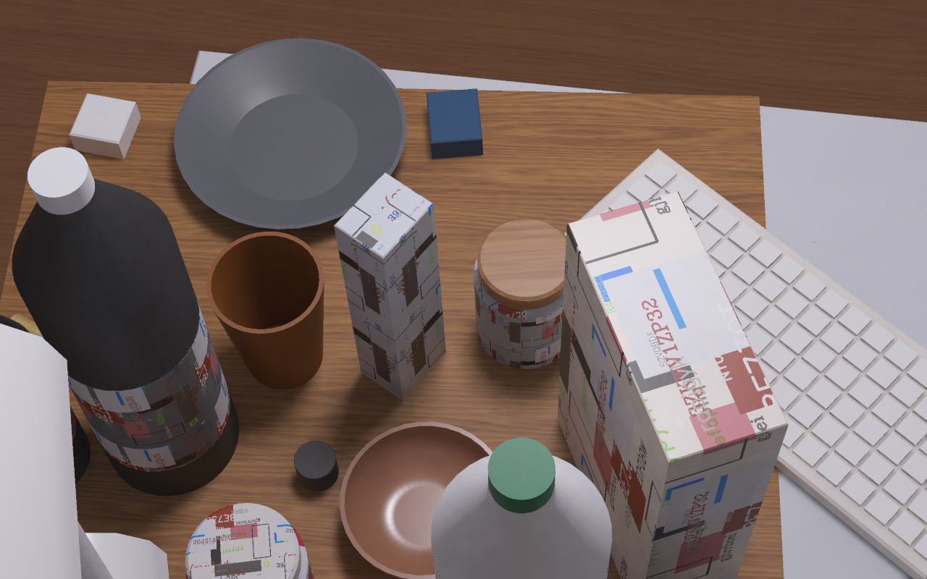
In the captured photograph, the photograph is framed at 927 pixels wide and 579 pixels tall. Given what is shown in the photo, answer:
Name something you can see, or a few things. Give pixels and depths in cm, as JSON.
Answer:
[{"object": "jar", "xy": [521, 292], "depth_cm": 101.3}, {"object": "cylinder", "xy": [316, 466], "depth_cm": 104.0}]

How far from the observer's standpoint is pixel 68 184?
80.4 centimetres

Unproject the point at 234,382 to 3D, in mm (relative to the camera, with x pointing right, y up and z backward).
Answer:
(-154, -63, -1095)

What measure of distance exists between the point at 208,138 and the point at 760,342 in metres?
0.42

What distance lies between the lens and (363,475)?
1.04 m

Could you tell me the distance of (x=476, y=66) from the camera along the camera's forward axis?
199.0 cm

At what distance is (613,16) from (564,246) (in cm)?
104.9

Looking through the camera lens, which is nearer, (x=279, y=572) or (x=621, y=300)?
(x=621, y=300)

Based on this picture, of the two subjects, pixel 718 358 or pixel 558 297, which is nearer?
pixel 718 358

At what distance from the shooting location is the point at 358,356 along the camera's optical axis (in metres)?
1.08

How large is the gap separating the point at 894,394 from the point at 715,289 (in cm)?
27.2

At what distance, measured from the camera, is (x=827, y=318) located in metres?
1.09

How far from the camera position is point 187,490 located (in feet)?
3.46

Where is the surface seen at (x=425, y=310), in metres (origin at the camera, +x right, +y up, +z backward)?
(-0.024, -0.013, -1.024)

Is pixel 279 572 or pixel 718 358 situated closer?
pixel 718 358

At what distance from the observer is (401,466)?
105.2 centimetres

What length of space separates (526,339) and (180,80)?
1.06 metres

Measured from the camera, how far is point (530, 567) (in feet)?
2.46
